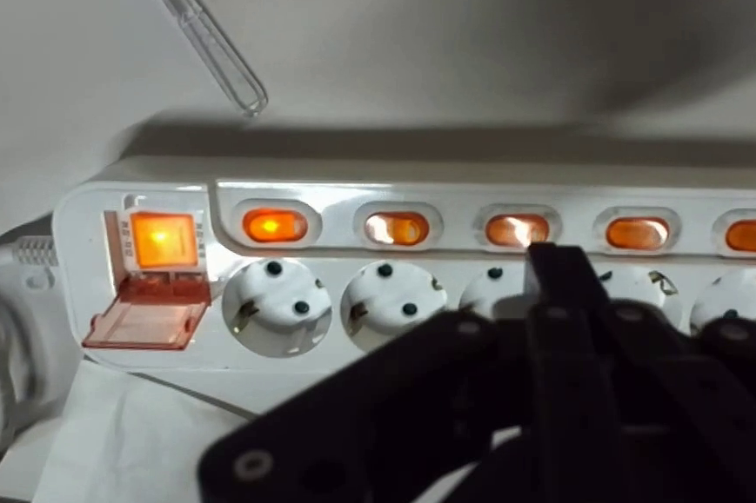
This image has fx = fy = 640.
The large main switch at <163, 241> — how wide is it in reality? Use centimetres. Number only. 2.3
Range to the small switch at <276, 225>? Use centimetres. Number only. 21.9
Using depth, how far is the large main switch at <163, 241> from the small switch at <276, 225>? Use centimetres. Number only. 3.9
